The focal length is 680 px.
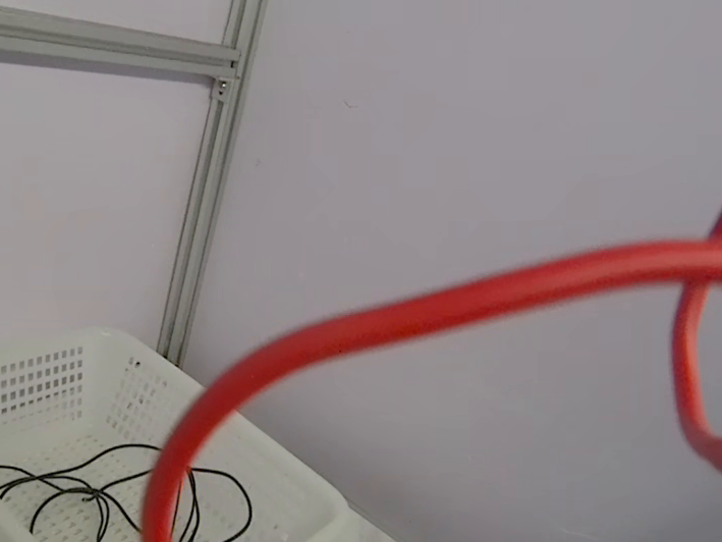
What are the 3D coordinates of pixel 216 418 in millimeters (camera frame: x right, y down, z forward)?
(-16, 15, 71)

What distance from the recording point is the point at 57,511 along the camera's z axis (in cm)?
58.6

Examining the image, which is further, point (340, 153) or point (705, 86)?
point (340, 153)

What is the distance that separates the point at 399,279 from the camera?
31.60 inches

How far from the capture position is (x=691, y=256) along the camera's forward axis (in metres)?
0.07

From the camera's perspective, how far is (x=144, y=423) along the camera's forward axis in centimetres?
69.7

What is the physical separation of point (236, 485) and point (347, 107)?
0.41m

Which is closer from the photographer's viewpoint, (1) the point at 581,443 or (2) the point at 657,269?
(2) the point at 657,269

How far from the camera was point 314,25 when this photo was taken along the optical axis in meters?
0.81

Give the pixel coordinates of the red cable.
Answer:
(532, 284)

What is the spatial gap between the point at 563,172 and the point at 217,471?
42.7 cm

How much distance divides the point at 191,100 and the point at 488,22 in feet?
1.11

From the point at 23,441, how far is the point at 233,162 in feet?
1.37

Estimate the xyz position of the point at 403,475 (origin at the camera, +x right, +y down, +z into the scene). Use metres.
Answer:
(0.043, 0.228, 0.835)

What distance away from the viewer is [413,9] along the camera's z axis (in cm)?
75.4

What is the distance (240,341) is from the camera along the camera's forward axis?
0.92 metres

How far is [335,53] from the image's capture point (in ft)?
2.62

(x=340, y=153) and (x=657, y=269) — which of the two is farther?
(x=340, y=153)
